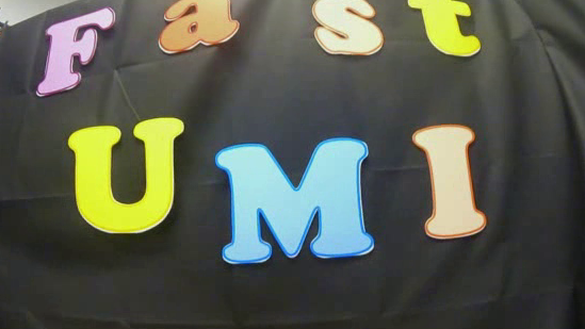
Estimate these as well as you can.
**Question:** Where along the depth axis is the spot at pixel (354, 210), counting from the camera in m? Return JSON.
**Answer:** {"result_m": 0.729}

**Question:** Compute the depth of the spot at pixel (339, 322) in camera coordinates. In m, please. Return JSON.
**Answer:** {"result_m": 0.670}

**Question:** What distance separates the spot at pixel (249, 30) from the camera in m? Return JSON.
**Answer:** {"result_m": 0.851}

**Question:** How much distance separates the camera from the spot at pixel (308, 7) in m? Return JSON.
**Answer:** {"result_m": 0.872}

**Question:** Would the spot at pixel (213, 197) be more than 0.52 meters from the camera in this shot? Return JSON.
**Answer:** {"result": true}

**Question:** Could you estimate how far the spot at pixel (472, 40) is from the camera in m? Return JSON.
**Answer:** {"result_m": 0.828}

